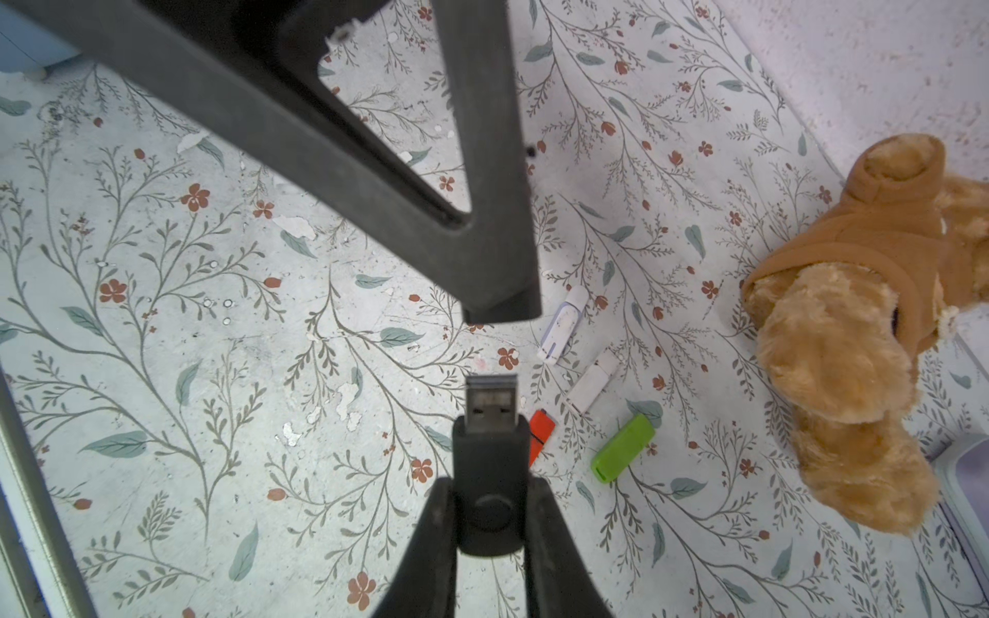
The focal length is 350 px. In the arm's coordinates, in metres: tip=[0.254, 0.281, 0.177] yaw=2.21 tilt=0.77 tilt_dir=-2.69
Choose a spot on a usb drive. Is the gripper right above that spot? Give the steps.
Usb drive: pixel (489, 460)
Spot straight below the gripper: (492, 500)
Error right in the image ≈ -0.004 m
Error up in the image ≈ 0.010 m
Image right, in the arm's axes = (cos(yaw), sin(yaw)) = (cos(2.21), sin(2.21)) = (-0.597, 0.803)
Image up, in the arm's axes = (-sin(yaw), cos(yaw)) = (-0.803, -0.597)
Move = error right × image right + error up × image up = -0.004 × (-0.597, 0.803) + 0.010 × (-0.803, -0.597) = (-0.006, -0.009) m
Goal = tip + move = (0.254, 0.281) + (-0.006, -0.009) = (0.248, 0.272) m
Distance to move = √((-0.006)² + (-0.009)²) = 0.011 m
Lined up (within 0.02 m)? 0.011 < 0.02, so yes
